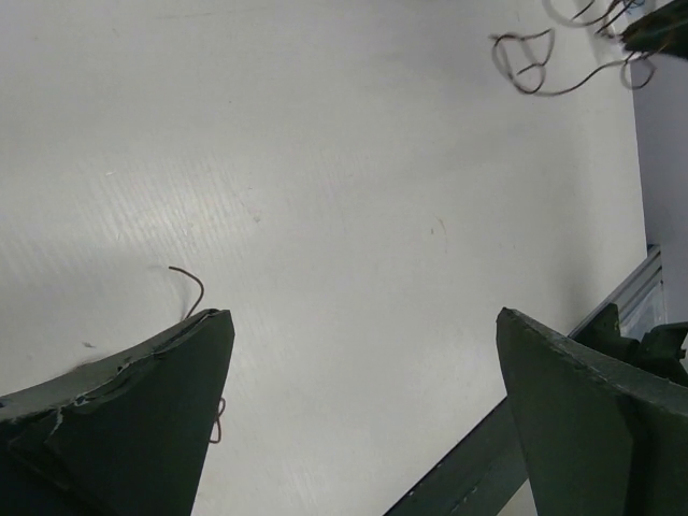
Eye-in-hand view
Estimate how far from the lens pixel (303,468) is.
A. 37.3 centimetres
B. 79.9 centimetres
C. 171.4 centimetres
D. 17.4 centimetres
A. 37.3 centimetres
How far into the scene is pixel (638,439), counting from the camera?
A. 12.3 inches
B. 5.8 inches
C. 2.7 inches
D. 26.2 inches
C. 2.7 inches
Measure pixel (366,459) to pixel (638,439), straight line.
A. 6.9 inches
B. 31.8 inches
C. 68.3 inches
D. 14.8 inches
D. 14.8 inches
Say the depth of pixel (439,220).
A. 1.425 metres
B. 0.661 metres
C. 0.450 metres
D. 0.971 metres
C. 0.450 metres
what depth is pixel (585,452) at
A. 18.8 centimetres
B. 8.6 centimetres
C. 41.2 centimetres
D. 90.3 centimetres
B. 8.6 centimetres
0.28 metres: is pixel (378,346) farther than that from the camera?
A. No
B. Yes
B. Yes
